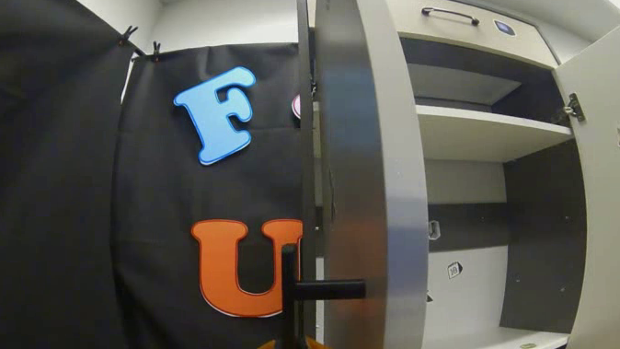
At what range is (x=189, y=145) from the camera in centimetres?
74.4

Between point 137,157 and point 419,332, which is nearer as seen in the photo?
point 419,332

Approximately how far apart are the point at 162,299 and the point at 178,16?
3.958ft

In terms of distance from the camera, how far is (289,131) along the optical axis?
752 millimetres

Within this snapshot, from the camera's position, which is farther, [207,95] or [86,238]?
[207,95]

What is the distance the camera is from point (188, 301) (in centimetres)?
61.1

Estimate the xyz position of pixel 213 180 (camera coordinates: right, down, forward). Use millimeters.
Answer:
(-242, 14, 715)

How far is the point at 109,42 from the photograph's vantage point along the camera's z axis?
663mm

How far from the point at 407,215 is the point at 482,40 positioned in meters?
0.405

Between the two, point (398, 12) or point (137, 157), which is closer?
point (398, 12)

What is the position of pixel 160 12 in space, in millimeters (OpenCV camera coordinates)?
(-630, -841, 987)

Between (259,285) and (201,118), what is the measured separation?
53.3 centimetres

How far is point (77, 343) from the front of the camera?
0.400m

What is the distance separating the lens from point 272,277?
644mm

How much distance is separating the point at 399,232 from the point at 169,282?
696 millimetres

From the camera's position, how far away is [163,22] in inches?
38.00

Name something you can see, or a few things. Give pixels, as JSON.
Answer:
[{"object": "shoe cabinet", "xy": [494, 135]}]

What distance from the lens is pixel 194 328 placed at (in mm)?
591
